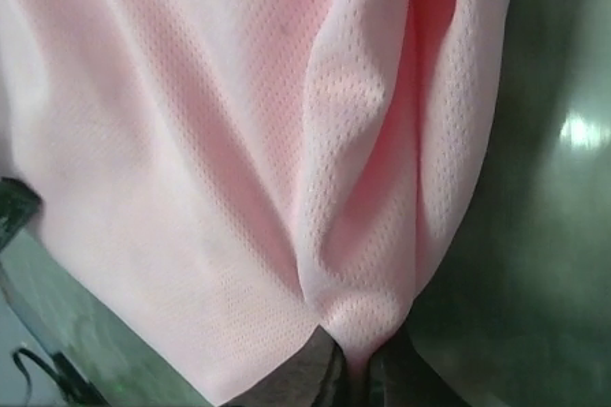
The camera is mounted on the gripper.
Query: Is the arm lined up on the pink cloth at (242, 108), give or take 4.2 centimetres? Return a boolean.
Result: False
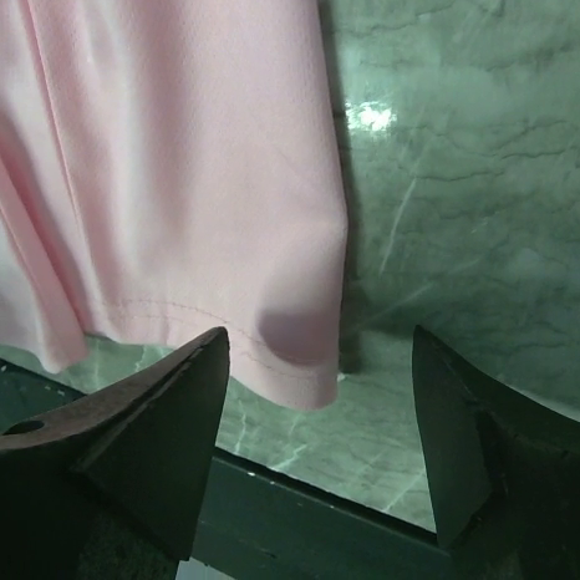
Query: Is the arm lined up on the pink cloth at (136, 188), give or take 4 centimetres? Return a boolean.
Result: False
